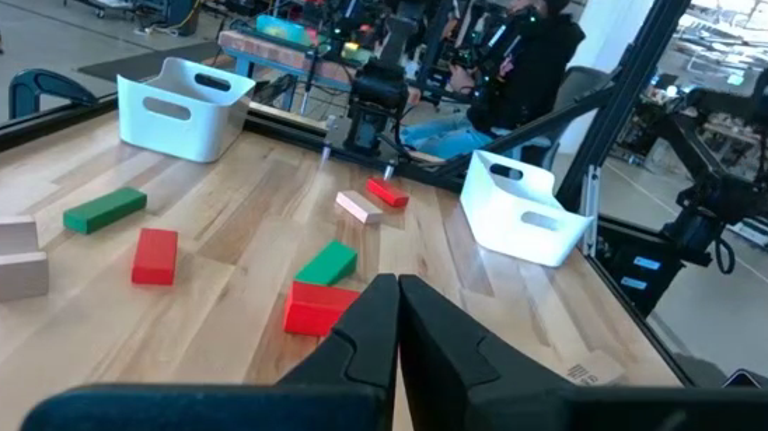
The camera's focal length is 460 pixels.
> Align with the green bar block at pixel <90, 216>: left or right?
left
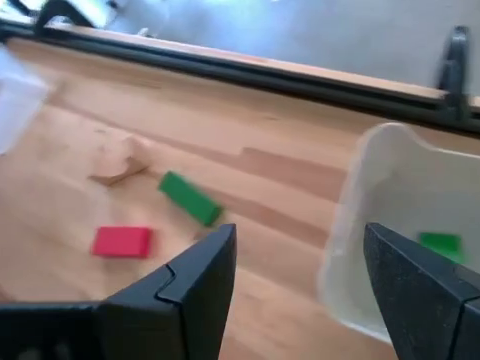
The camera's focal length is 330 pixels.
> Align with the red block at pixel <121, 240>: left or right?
left
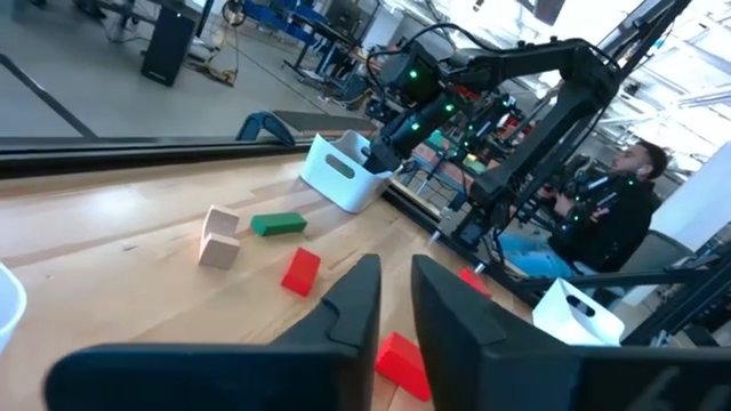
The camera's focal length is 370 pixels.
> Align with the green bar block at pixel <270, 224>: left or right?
left
